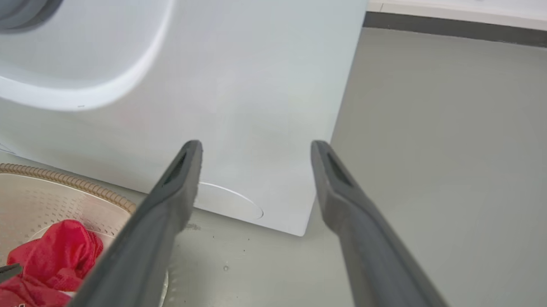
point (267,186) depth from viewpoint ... 28cm.
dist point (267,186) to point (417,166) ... 33cm.
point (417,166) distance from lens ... 49cm.
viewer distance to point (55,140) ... 34cm.
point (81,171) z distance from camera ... 42cm.
